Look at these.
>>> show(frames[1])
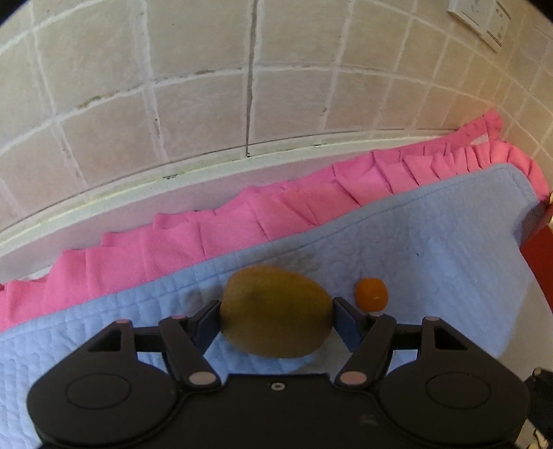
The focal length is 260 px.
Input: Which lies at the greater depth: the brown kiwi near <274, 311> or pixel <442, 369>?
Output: the brown kiwi near <274, 311>
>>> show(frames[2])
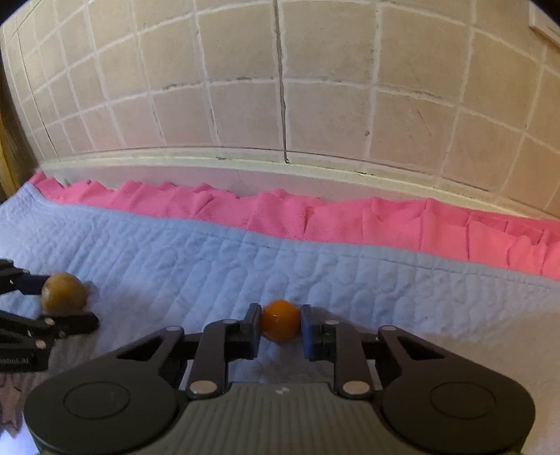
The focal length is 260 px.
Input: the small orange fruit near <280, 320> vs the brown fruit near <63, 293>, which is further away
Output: the brown fruit
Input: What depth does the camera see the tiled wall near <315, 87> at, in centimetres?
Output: 18.8 cm
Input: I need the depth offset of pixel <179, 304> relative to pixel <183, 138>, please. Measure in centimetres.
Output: -8.2 cm
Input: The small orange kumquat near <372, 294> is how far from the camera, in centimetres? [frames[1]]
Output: 17.1 cm
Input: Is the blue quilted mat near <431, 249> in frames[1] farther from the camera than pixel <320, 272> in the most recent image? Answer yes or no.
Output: yes
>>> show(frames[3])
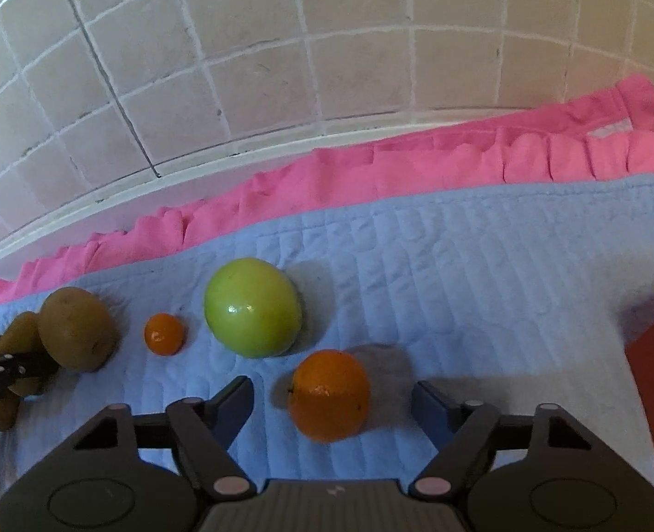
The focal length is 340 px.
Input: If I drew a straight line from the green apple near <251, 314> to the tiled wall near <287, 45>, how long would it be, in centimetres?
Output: 18.7 cm
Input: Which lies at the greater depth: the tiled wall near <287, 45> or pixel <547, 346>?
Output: the tiled wall near <287, 45>
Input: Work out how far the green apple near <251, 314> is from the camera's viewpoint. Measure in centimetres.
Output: 15.8 cm
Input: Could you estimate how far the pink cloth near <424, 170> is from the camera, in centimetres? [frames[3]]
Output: 24.3 cm
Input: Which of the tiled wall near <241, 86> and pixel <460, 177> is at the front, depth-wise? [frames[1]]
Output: the tiled wall near <241, 86>
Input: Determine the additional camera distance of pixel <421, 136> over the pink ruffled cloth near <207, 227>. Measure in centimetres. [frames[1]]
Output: 9.8 cm
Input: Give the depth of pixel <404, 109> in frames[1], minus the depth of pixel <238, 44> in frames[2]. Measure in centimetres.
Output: 8.4 cm
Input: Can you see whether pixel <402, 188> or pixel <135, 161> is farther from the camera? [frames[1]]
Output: pixel <402, 188>
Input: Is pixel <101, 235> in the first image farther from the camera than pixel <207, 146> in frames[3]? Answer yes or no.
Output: no
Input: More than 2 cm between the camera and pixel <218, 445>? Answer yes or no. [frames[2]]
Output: yes
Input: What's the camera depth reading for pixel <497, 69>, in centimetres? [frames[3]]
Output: 22.2 cm
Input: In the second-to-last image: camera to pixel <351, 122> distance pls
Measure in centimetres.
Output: 20.3 cm
